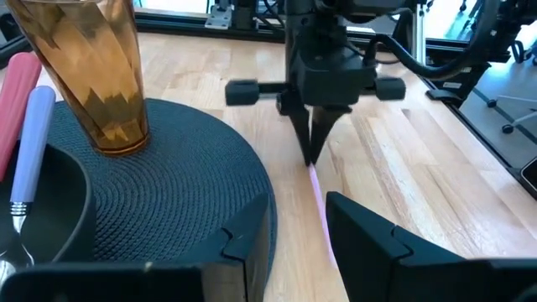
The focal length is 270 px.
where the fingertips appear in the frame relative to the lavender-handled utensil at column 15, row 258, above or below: above
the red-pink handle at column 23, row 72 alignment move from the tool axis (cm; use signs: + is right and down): (-19.4, -4.4)
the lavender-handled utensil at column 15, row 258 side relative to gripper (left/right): left
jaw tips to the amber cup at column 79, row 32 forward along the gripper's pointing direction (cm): 13.1
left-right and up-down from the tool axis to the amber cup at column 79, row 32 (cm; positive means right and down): (-15.9, -7.3)
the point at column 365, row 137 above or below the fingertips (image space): above
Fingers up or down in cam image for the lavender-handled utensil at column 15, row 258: down
